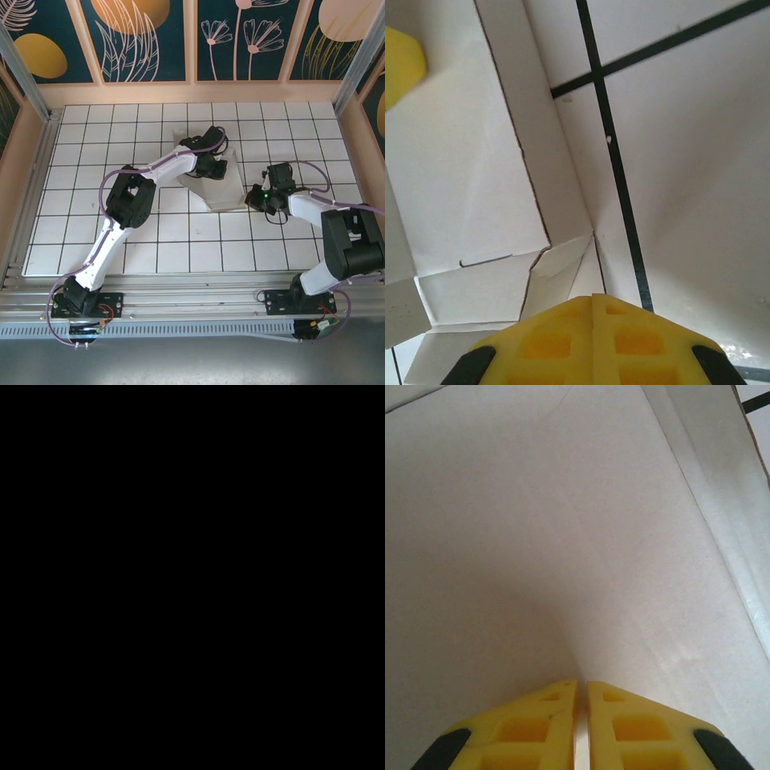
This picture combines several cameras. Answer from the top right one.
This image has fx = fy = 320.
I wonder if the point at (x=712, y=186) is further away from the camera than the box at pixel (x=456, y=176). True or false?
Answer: False
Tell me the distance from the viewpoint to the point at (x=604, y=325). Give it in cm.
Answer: 7.1
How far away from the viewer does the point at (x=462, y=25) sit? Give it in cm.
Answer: 13.9
